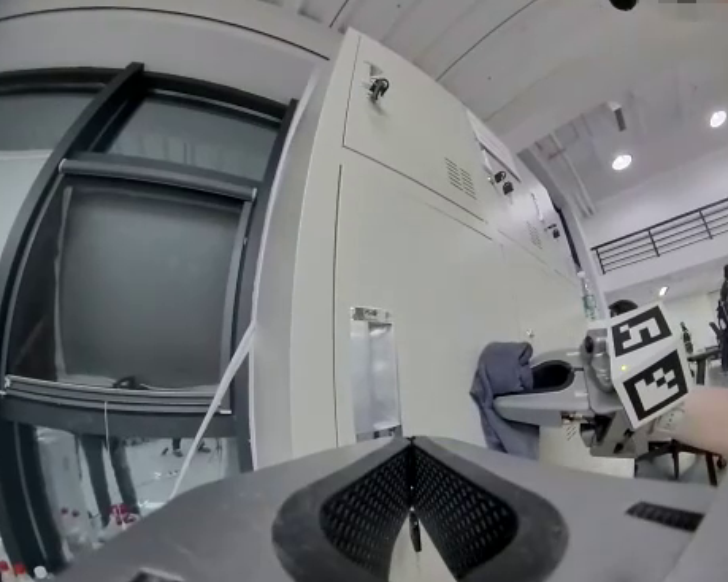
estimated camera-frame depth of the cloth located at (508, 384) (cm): 20.2
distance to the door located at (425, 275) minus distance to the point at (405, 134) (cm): -7.6
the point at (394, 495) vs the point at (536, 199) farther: point at (536, 199)
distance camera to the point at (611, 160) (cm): 306.1
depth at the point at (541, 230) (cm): 55.4
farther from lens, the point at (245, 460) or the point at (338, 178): point at (245, 460)
